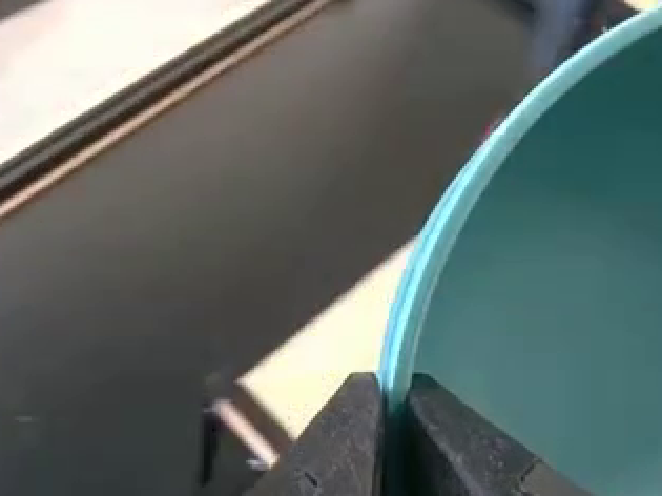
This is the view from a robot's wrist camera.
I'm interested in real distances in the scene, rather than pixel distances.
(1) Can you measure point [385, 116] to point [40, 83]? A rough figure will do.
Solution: 1250 millimetres
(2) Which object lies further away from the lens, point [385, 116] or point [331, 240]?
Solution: Point [385, 116]
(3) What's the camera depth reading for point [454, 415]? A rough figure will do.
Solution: 87 millimetres
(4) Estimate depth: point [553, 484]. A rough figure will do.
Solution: 67 millimetres
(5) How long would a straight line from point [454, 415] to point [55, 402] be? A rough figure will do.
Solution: 407 millimetres
